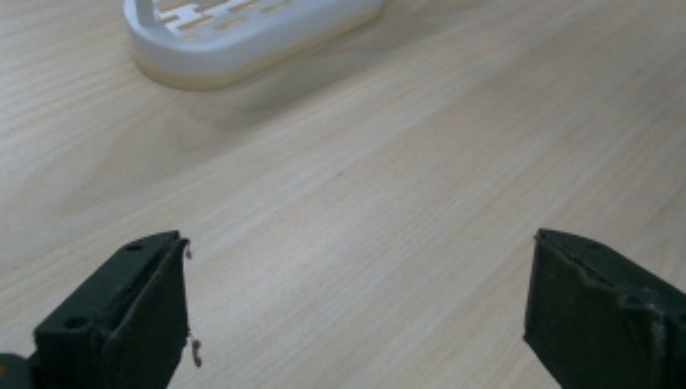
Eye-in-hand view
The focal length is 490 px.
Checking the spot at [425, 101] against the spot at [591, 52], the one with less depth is the spot at [425, 101].
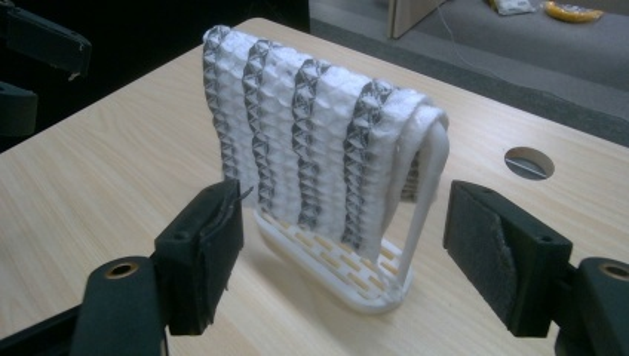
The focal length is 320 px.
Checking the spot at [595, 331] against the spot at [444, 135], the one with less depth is the spot at [595, 331].
